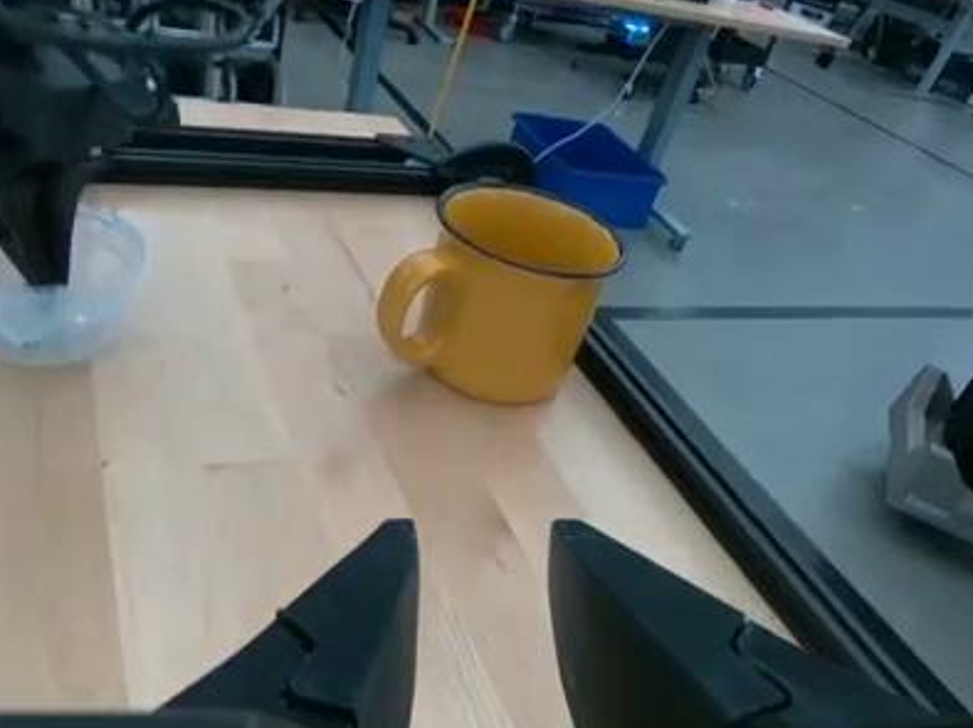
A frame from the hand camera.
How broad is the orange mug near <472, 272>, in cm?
Approximately 10.4 cm
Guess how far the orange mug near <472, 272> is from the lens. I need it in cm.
Approximately 42.4 cm
